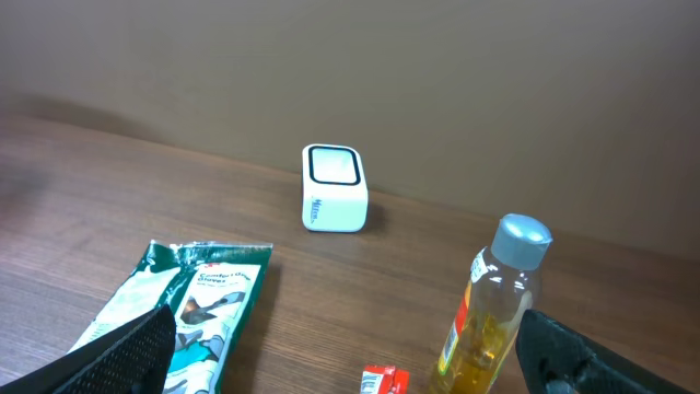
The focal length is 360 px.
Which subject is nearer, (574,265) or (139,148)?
(574,265)

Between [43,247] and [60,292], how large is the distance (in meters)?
0.087

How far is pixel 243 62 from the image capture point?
0.602 metres

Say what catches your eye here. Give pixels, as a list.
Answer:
- small red packet (385, 380)

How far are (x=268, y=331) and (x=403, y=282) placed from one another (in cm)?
16.5

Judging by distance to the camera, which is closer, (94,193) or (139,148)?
(94,193)

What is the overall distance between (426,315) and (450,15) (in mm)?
409

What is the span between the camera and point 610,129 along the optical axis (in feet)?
1.682

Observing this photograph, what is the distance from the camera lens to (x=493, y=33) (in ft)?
1.632

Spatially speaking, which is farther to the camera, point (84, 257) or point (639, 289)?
point (639, 289)

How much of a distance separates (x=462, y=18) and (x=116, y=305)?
541 millimetres

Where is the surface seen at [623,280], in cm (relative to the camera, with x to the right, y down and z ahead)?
(37.9, 11.5, 47.9)

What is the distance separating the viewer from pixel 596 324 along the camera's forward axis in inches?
15.37

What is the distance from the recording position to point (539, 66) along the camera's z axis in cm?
50.0

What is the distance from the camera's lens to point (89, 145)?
652mm

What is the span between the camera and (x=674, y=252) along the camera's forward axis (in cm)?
56.2

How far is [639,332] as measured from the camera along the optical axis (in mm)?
389

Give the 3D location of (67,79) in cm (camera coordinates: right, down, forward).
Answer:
(-55.9, -23.4, 70.2)
